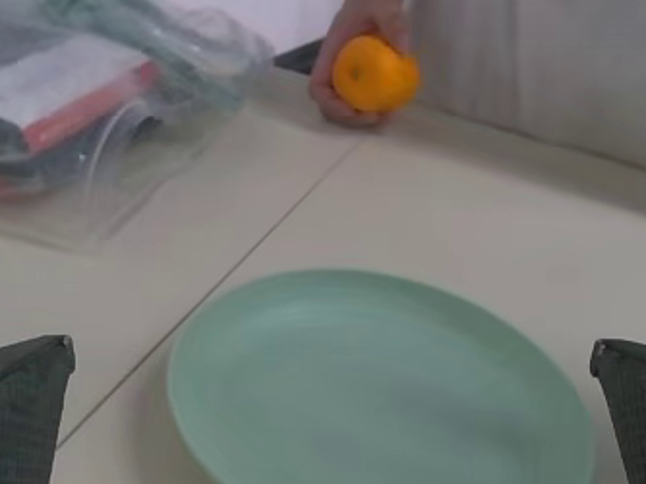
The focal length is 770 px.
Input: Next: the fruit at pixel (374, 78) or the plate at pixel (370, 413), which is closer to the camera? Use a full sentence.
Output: Of the fruit at pixel (374, 78) and the plate at pixel (370, 413), the camera is closer to the plate.
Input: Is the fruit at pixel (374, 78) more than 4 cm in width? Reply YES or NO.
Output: YES
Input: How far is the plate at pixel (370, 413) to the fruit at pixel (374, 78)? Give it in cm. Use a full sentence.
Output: The real-world distance between the plate at pixel (370, 413) and the fruit at pixel (374, 78) is approximately 37.4 cm.
